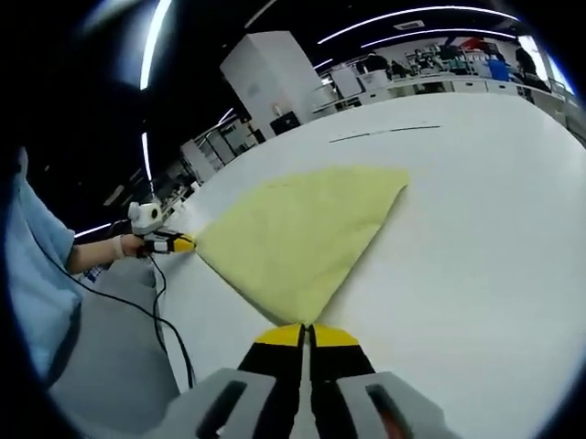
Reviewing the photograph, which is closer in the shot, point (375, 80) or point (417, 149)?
point (417, 149)

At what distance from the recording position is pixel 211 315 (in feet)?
0.621

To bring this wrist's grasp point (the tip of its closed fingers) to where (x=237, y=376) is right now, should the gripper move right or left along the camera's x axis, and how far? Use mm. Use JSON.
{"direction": "left", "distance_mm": 35}

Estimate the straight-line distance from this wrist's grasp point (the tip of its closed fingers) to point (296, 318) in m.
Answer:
0.017

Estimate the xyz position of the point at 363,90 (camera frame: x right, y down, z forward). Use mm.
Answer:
(733, -1758, 1773)

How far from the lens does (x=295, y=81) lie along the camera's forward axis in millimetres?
2250

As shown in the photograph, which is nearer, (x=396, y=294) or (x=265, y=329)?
(x=396, y=294)

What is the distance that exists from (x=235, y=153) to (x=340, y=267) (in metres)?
6.640

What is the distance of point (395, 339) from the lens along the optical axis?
0.308ft

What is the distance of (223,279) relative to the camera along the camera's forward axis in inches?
9.04

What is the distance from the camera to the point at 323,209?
0.706ft

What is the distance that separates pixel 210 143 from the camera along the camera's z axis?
538.7cm

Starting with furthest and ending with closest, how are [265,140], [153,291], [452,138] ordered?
[265,140]
[153,291]
[452,138]

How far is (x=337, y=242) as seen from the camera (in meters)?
0.164

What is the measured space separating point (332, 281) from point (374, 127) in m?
0.453

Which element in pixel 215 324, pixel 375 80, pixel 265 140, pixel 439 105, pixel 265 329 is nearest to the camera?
pixel 265 329

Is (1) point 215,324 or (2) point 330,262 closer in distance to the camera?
(2) point 330,262

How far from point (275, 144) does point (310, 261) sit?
999mm

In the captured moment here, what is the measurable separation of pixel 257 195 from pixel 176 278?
0.241 metres

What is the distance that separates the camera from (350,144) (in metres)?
0.394

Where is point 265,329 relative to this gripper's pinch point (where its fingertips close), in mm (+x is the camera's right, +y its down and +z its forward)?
(-43, 23, 17)

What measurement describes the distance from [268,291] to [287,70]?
320.9 cm

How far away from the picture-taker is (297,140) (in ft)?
2.461

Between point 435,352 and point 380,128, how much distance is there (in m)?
0.476

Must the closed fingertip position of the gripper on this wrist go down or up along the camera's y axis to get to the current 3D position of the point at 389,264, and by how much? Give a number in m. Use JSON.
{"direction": "up", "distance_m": 0.032}

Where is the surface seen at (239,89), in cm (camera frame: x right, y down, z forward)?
(-110.0, -250.7, 248.5)

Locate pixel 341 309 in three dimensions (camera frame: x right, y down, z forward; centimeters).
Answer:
(2.7, 5.3, 12.8)
